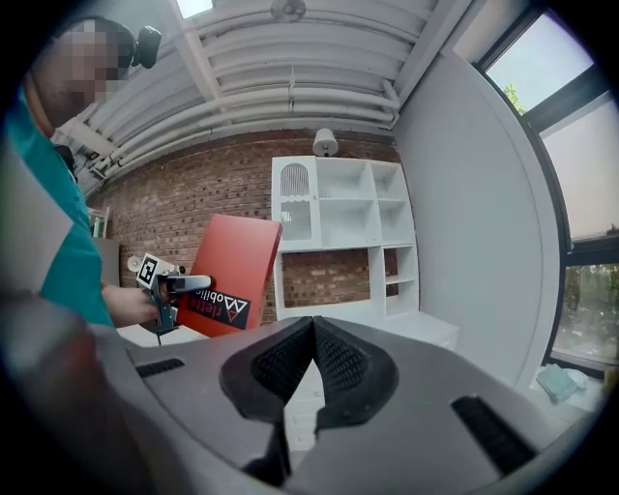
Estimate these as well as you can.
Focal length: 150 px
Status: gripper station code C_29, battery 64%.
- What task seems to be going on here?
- Handling a red box-like object with grippers
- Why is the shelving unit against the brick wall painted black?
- The shelving unit is actually white, not black.
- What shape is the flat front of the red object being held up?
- It is rectangular.
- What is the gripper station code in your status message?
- C_29
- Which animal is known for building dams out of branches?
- The beaver
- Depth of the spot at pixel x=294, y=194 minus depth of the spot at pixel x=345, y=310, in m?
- Around -0.201m
